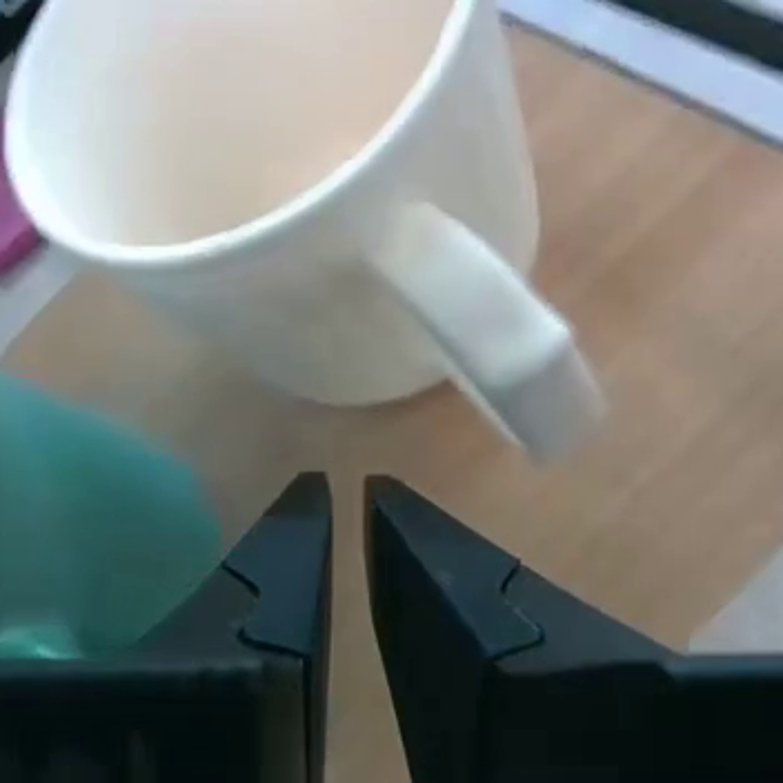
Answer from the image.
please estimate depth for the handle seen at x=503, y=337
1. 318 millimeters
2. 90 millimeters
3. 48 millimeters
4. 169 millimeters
2. 90 millimeters
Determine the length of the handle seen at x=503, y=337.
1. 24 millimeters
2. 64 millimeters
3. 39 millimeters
3. 39 millimeters
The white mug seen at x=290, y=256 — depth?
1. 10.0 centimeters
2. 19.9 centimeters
1. 10.0 centimeters
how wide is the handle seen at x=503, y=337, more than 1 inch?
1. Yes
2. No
2. No
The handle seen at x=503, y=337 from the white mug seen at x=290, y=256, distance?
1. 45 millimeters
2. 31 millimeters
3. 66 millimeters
2. 31 millimeters
